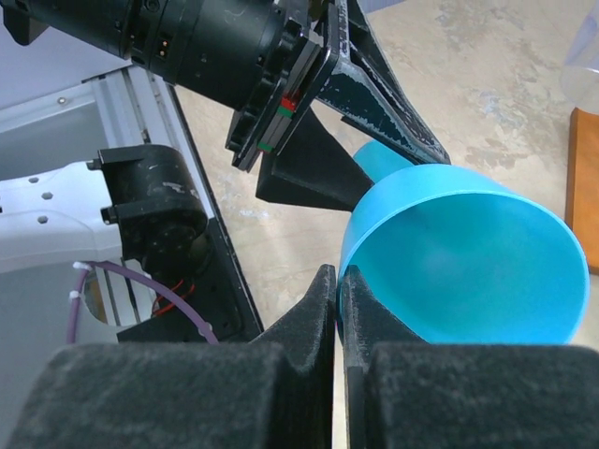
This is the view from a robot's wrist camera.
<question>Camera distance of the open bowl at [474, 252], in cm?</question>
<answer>around 16.4 centimeters</answer>
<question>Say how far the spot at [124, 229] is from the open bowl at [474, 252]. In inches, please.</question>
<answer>around 9.6 inches</answer>
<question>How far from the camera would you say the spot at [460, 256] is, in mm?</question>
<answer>around 168 millimeters</answer>
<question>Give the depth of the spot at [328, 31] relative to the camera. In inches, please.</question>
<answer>around 7.0 inches</answer>
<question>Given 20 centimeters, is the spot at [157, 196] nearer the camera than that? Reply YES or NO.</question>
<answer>NO</answer>
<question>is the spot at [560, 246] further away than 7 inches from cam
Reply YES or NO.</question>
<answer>NO</answer>
